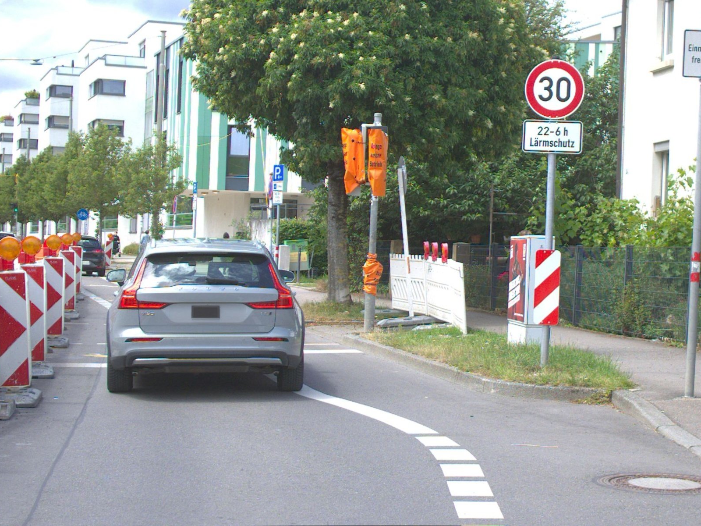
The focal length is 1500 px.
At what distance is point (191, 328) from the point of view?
43.1 feet

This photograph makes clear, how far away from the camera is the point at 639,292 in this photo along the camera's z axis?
21374 millimetres

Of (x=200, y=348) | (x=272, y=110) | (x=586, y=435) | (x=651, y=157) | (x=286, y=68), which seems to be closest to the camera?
(x=586, y=435)

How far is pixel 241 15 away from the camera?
25.8m

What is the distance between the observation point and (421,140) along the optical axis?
24.7 meters

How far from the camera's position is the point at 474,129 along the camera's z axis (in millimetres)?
25550

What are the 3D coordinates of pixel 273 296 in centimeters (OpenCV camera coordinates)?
(-68, 29, 1317)

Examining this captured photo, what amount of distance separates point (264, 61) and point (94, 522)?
17354mm

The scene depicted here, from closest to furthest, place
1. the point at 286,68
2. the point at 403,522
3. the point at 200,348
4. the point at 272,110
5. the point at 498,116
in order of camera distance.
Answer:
the point at 403,522 → the point at 200,348 → the point at 286,68 → the point at 498,116 → the point at 272,110

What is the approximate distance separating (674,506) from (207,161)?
2647 inches

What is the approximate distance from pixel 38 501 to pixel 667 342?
13.2 metres

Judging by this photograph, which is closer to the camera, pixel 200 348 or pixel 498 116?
pixel 200 348

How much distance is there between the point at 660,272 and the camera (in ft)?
72.8

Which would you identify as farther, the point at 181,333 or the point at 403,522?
the point at 181,333

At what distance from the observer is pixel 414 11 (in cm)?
2391

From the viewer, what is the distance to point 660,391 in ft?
44.9

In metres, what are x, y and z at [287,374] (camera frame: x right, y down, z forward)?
(-0.58, 1.03, 13.93)

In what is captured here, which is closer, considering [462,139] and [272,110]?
[462,139]

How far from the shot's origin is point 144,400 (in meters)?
13.9

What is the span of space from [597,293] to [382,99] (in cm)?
491

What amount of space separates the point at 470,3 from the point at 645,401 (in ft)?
42.7

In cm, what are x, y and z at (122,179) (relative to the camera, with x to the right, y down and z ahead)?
(-1148, -420, 7564)

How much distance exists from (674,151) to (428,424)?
1886 cm
